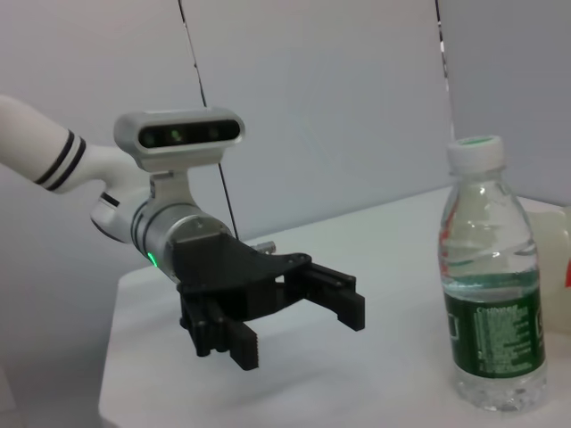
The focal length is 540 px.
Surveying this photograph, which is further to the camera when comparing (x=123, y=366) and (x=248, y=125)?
(x=248, y=125)

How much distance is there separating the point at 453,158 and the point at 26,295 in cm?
72.2

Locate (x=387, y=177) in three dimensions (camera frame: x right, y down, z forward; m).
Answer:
(0.165, -0.064, 0.924)

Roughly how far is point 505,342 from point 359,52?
24.79 inches

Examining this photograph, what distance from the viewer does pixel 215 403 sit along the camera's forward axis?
436 millimetres

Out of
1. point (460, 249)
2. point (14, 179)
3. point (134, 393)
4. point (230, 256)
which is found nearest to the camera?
point (460, 249)

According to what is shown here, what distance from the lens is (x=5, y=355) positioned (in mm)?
842

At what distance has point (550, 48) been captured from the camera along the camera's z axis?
0.68 m

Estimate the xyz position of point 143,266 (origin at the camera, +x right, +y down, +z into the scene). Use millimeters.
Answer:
(-234, 81, 858)

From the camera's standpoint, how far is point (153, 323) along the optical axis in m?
0.62

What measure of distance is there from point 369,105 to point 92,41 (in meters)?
0.43

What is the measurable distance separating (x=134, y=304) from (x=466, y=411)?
1.492ft

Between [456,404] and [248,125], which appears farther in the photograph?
[248,125]

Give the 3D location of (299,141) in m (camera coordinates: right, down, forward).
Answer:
(0.013, -0.120, 0.878)

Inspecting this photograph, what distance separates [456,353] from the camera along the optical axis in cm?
36.7

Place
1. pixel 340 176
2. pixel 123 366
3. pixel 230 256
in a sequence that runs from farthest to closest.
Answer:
1. pixel 340 176
2. pixel 123 366
3. pixel 230 256

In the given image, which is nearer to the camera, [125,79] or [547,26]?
[547,26]

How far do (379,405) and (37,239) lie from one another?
0.62 metres

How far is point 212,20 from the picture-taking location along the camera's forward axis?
81.3 cm

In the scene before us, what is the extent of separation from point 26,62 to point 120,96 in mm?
132

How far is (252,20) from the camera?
82.4 centimetres

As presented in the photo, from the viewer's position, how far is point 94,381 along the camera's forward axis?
2.898 ft

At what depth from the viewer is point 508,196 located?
1.110 ft
